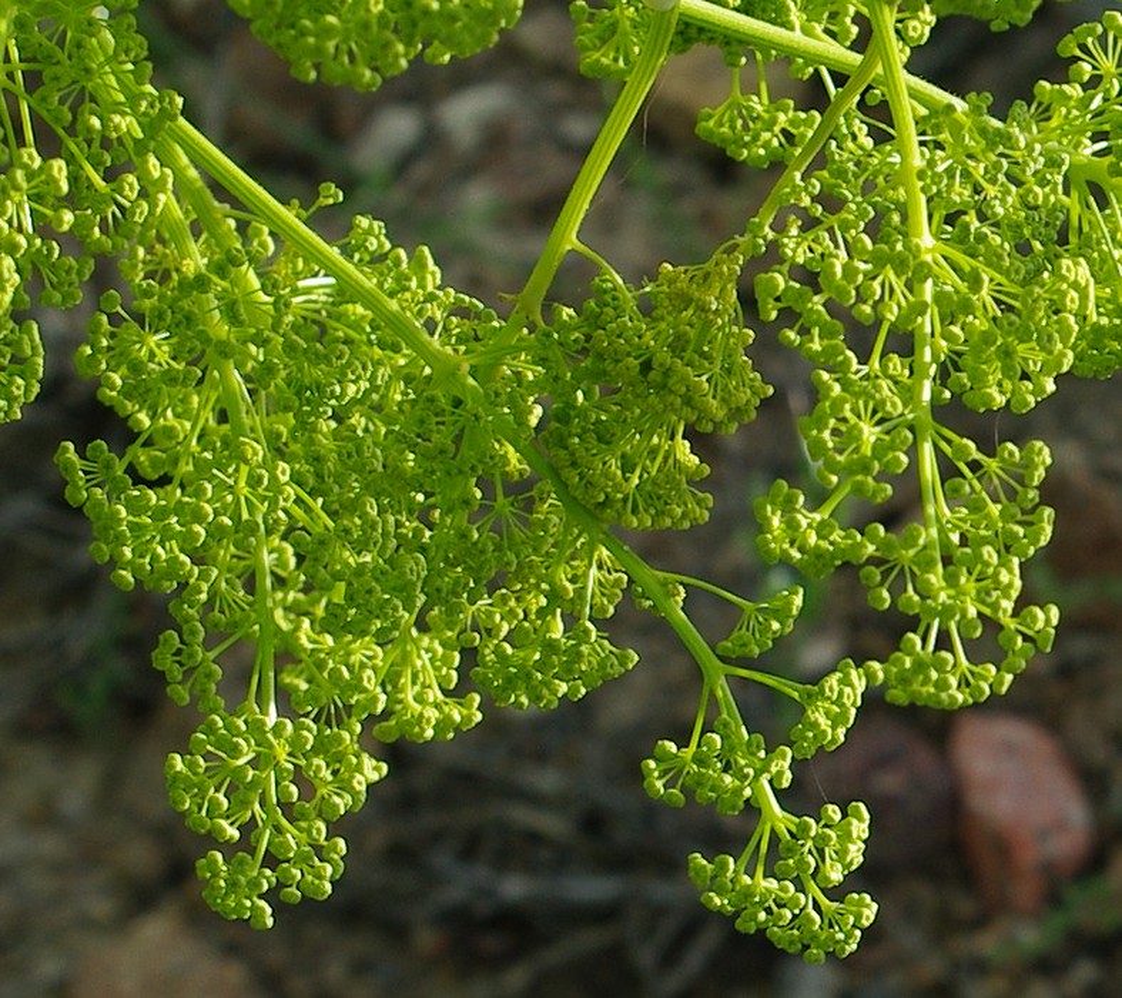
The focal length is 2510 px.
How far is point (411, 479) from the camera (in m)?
0.336
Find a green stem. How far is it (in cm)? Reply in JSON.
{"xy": [598, 161], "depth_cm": 32.9}
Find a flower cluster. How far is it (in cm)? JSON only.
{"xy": [650, 389], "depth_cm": 32.8}
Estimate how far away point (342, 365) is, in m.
0.340
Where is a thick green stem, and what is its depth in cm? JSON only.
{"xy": [307, 244], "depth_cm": 33.4}
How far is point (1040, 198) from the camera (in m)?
0.329
